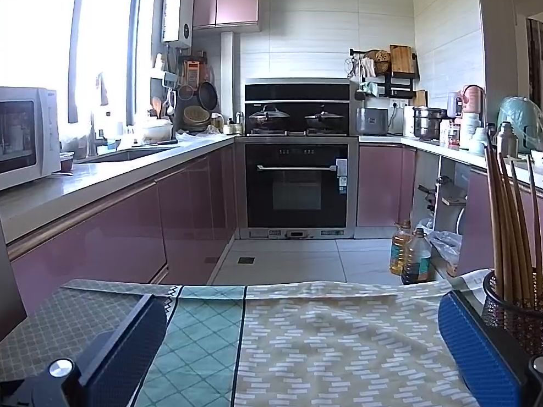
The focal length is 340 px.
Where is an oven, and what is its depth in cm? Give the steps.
Position in the image: (297, 182)
Endpoints: (238, 187), (355, 187)
Size in the image = 355 - 238 = 117 px
Real size ≈ 86.8 cm
Depth = focal length · real size / size in the image = 340 · 86.8 / 117 = 252.2 cm
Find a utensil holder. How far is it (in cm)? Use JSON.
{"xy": [538, 329], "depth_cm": 18.7}
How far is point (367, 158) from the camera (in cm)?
243.6
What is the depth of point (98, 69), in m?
1.668
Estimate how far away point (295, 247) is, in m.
2.428
